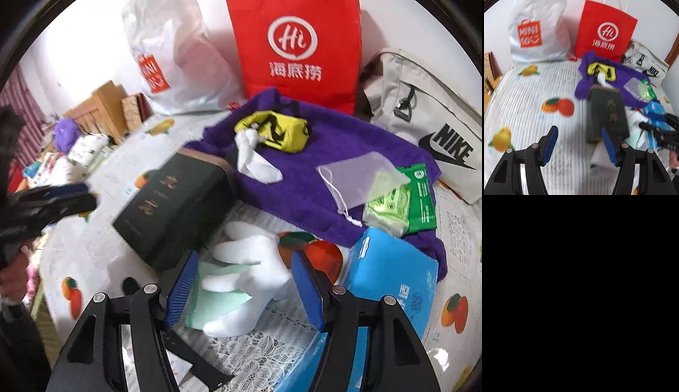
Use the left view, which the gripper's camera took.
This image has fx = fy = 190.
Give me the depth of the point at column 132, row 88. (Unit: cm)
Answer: about 60.0 centimetres
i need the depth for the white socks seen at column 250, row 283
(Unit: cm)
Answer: about 13.0 centimetres
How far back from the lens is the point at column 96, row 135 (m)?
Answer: about 0.942 metres
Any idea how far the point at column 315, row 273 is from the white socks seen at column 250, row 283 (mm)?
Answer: about 59 millimetres
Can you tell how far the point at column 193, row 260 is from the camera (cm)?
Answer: about 10.8 centimetres
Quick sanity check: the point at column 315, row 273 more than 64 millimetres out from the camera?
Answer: yep
